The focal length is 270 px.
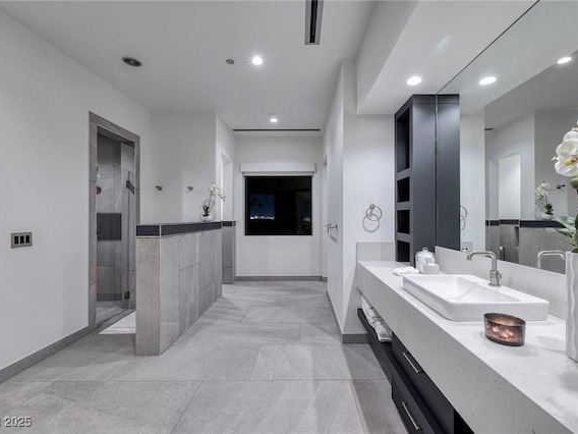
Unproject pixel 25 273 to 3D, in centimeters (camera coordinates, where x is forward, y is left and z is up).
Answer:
(229, 213, -46)

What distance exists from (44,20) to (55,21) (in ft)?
0.25

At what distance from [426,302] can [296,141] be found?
443 centimetres

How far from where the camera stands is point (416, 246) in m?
2.27

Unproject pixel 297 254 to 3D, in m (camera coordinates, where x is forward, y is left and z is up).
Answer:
(5.29, -0.18, -0.72)

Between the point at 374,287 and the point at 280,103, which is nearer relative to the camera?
the point at 374,287

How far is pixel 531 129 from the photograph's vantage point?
1.26m

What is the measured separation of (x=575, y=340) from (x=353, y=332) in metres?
2.05

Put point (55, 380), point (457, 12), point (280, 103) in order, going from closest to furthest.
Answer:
point (457, 12) → point (55, 380) → point (280, 103)

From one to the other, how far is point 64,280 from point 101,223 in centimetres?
129

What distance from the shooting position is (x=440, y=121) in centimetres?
216

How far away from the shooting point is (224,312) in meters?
3.57

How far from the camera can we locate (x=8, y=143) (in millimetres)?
2181

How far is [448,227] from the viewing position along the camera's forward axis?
2091 mm

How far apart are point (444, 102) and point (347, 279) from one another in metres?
1.75

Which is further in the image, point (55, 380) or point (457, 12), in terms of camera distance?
point (55, 380)

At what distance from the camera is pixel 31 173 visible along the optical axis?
92.8 inches

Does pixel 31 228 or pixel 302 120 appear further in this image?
pixel 302 120

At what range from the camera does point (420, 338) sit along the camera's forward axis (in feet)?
3.82

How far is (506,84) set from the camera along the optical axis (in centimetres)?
146

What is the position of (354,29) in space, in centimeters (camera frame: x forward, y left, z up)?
(223, -55, 156)

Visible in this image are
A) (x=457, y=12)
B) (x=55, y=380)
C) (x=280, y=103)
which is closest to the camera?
(x=457, y=12)

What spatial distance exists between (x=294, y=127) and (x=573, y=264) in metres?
4.39
